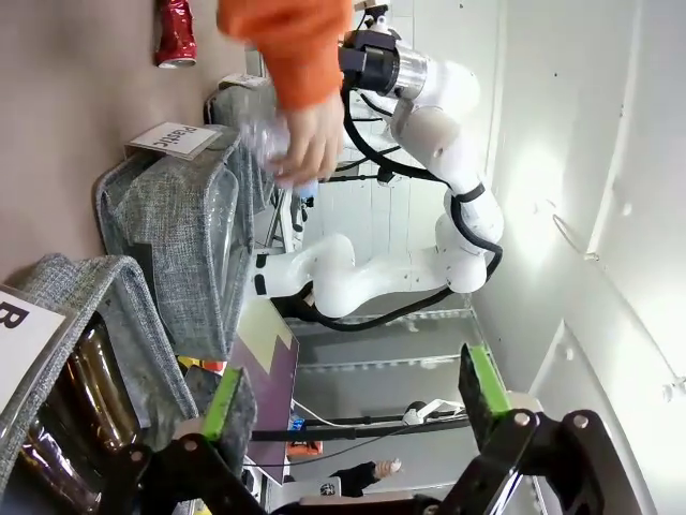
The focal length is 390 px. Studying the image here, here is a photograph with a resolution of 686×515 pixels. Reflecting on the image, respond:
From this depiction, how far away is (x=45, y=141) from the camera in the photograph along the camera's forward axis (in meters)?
0.23

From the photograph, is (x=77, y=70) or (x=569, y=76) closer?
(x=77, y=70)

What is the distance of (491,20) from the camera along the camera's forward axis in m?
2.58

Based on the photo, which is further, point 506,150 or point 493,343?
point 493,343

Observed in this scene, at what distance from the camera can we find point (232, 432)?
0.356ft

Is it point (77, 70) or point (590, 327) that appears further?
point (590, 327)

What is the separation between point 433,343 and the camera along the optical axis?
3659 mm

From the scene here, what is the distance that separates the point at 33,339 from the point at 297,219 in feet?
7.80

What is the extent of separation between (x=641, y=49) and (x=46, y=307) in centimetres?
221.0

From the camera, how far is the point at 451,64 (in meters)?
0.55

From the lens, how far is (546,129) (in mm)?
2323

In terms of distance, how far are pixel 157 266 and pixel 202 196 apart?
0.08 meters

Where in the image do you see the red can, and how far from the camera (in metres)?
[174, 32], 0.394 metres

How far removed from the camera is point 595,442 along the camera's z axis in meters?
0.08

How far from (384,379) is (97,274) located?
3436 mm

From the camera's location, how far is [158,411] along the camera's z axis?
0.35 metres

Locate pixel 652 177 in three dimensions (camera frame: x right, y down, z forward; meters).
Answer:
(1.468, -0.407, 1.398)

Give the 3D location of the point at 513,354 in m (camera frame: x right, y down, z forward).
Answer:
(1.444, 0.770, 3.015)
